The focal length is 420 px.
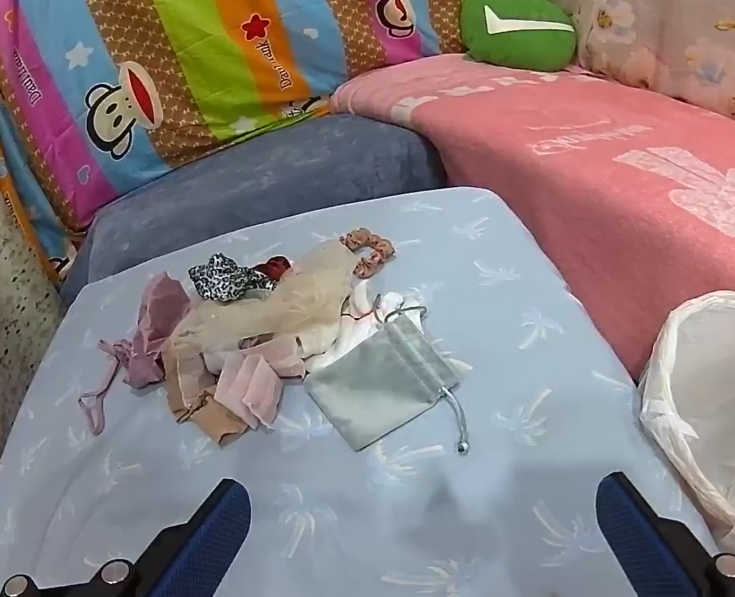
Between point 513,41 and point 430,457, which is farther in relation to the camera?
point 513,41

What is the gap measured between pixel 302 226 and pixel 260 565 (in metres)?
0.420

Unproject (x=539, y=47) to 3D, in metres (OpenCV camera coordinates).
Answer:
(0.465, -0.763, 1.018)

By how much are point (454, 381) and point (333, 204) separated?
55.8 centimetres

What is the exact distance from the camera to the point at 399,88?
0.938 metres

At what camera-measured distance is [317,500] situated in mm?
256

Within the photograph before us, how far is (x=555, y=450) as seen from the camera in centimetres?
24.8

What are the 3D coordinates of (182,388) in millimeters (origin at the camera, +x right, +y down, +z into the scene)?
(-157, 69, 325)

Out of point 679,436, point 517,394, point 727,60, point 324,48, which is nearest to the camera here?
point 679,436

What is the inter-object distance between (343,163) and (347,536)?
69.0 cm

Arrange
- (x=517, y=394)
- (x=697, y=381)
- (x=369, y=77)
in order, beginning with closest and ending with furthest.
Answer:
(x=517, y=394) → (x=697, y=381) → (x=369, y=77)

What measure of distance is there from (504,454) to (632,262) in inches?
13.00

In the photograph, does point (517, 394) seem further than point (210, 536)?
Yes

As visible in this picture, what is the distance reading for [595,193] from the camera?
46.2cm

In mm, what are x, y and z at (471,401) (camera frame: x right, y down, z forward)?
(75, 74, 296)

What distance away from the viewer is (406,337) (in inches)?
12.45

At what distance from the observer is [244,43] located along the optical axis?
2.801 ft

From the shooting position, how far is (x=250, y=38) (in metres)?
0.854

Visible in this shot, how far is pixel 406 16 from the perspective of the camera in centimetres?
99.8

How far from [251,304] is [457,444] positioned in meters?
0.199

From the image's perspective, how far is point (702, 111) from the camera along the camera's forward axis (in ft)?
2.279

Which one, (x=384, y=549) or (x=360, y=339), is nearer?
(x=384, y=549)

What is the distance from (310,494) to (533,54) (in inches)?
49.70
